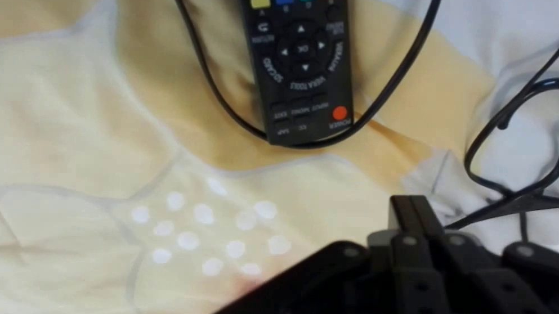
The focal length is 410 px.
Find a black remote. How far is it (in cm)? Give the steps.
Position in the image: (294, 4)
Edge pixels: (252, 60), (349, 55)
Apparent span = sqrt((349 - 252)^2 + (60 - 55)^2) = 97 px
Physical span ≈ 4.6 cm
Depth = focal length * physical span / apparent span = 410 * 4.6 / 97 = 19.4 cm
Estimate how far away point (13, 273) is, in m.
0.248
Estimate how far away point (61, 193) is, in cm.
22.5
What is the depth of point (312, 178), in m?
0.259
